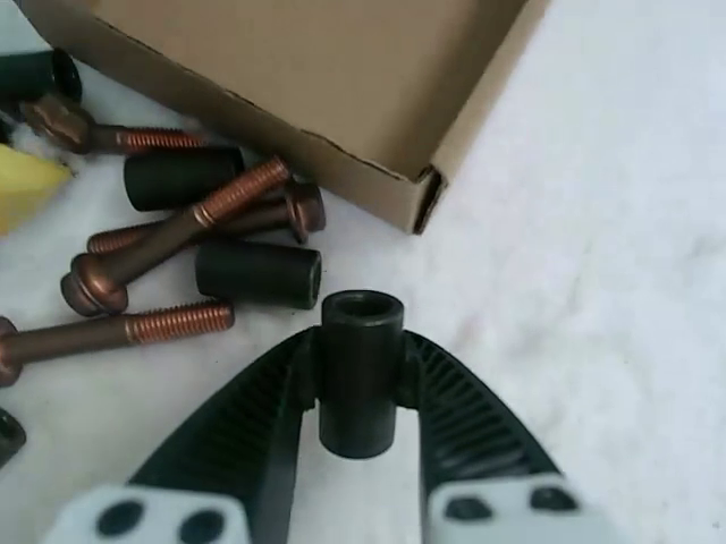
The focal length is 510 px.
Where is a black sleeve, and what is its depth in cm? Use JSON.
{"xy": [360, 341], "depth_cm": 11.7}
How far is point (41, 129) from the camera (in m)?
0.168
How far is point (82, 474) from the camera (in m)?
0.147
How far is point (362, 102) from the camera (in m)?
0.189
